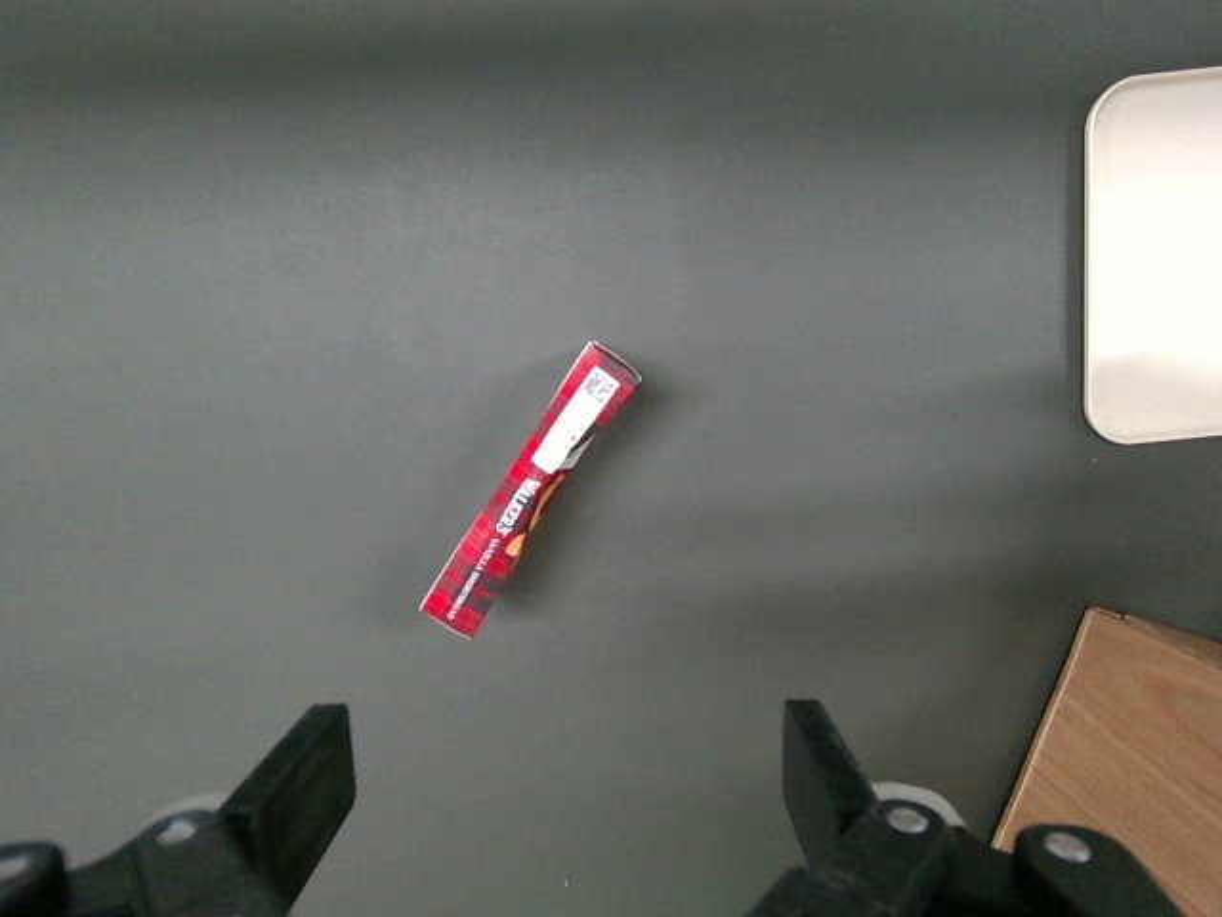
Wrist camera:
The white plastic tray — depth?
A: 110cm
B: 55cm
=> B
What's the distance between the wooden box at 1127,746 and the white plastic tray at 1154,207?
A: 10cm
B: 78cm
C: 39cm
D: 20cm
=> C
